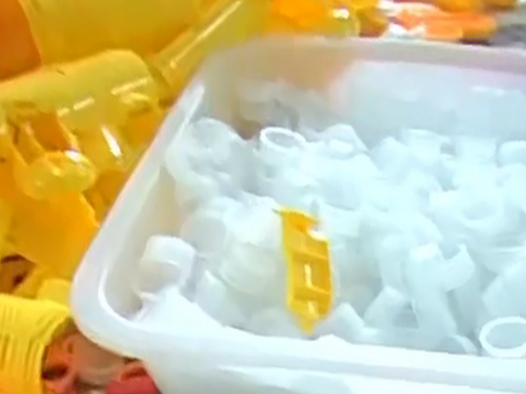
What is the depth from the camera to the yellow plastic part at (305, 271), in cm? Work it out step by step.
Opposite edges: (300, 211), (311, 333)
Actual size across the view: about 6.9 cm
Size in the image = sqrt((311 - 300)^2 + (333 - 211)^2) = 122 px
Focal length: about 920 px
Depth = focal length * actual size / size in the image = 920 * 6.9 / 122 = 52.0 cm
